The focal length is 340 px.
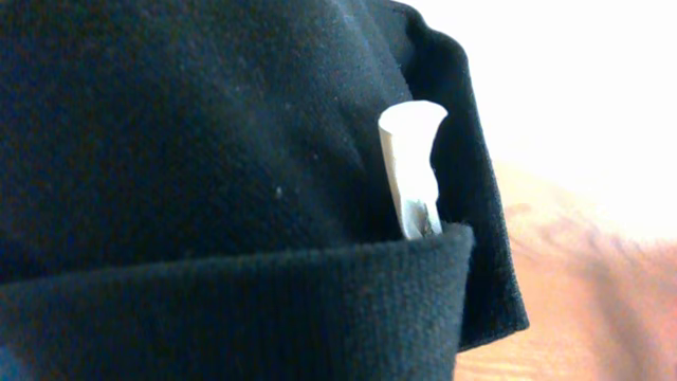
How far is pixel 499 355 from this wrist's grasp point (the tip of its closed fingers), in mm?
394

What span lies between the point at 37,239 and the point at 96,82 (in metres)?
0.031

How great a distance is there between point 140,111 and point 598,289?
698 millimetres

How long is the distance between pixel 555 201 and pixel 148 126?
2.134 feet

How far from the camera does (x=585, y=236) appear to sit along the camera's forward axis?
0.593m

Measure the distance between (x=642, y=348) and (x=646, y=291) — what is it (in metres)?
0.129

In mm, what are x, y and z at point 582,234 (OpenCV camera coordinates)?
(416, 75, 589)

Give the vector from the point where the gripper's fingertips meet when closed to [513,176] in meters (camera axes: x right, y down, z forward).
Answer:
(0.270, -0.057, 0.442)

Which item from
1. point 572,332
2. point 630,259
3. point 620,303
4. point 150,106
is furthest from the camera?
point 630,259

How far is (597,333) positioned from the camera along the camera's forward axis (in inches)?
20.43

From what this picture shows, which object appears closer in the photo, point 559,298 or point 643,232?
point 559,298

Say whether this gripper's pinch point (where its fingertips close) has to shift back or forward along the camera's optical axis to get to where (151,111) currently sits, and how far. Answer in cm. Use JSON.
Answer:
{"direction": "back", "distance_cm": 2.8}

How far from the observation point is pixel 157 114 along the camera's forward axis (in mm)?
67

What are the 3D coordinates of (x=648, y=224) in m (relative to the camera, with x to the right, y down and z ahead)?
(0.656, 0.072, 0.726)

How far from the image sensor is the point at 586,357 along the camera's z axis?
1.598 feet

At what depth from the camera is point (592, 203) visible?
2.121 ft

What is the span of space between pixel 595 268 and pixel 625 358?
14.0 centimetres

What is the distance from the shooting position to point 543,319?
46.4 centimetres

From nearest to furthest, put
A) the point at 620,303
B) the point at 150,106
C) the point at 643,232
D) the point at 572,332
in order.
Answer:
1. the point at 150,106
2. the point at 572,332
3. the point at 620,303
4. the point at 643,232

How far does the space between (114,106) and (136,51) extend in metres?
0.012

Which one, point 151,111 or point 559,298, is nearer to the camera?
point 151,111

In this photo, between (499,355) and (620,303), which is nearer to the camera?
(499,355)

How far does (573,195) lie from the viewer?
617 millimetres

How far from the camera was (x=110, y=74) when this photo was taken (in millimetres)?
65

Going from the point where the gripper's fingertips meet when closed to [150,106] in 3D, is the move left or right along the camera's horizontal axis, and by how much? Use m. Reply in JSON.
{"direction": "left", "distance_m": 0.037}

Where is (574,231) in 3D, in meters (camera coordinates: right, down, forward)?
(0.397, 0.068, 0.580)

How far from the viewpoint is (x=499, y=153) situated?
1.711ft
